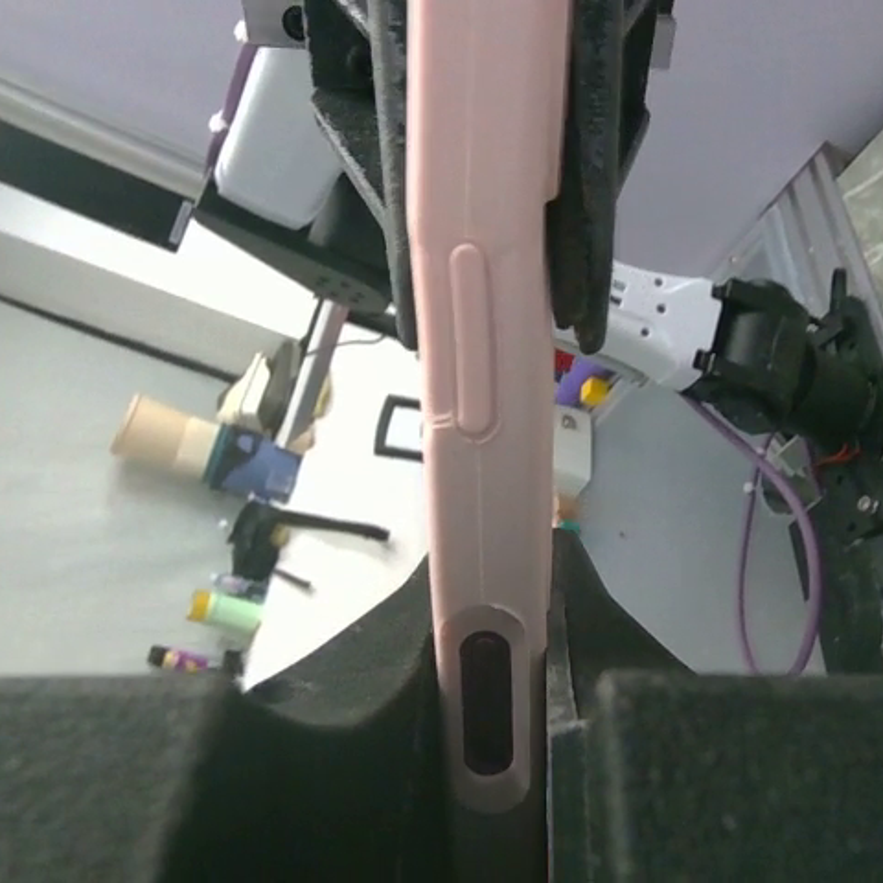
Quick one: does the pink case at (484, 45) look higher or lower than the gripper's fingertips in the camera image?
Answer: higher
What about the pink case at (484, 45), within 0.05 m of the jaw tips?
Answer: no
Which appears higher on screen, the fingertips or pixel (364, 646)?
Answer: the fingertips
